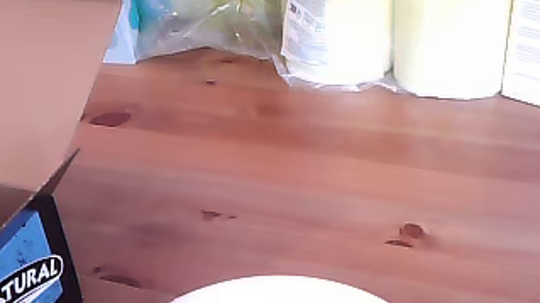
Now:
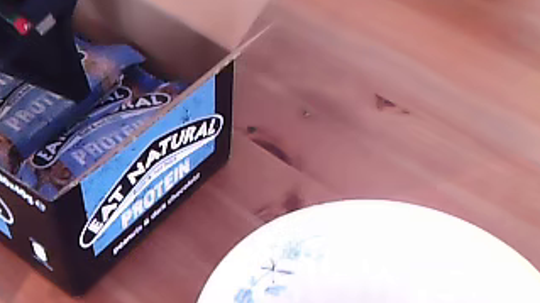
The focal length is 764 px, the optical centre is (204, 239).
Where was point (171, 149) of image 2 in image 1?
[16, 294]
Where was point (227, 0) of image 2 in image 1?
[34, 154]
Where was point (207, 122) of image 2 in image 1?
[46, 263]
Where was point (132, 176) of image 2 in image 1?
out of view
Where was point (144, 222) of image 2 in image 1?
out of view
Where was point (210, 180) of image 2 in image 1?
out of view
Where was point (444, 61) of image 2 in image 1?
[252, 170]
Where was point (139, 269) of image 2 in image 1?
out of view
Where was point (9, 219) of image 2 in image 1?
out of view
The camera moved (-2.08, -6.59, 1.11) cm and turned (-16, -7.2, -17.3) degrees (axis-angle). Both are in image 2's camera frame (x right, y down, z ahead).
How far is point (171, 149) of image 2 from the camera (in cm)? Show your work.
Match in image 1: (16, 294)
Lens distortion: small
With the camera's turn undone = (16, 294) rotated by (16, 7.2, 17.3) degrees = (135, 37)
Disparity in y = 37 - 149 = -112 px
Pixels from centre = 37 - 239 = -202 px
Depth = (focal length * move down - pixels from centre * move ahead) / disparity = (764 * (-6.59) - (-202) * 1.11) / (-112) = (-5034.76 - (-224.22)) / (-112) = -4810.54 / (-112) = 43.0 cm
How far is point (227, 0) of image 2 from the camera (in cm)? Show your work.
Match in image 1: (34, 154)
Lens distortion: small
With the camera's turn undone = (34, 154) rotated by (16, 7.2, 17.3) degrees = (190, -105)
Disparity in y = -105 - 0 = -105 px
Pixels from centre = -105 - 239 = -344 px
Depth = (focal length * move down - pixels from centre * move ahead) / disparity = (764 * (-6.59) - (-344) * 1.11) / (-105) = (-5034.76 - (-381.84)) / (-105) = -4652.92 / (-105) = 44.3 cm
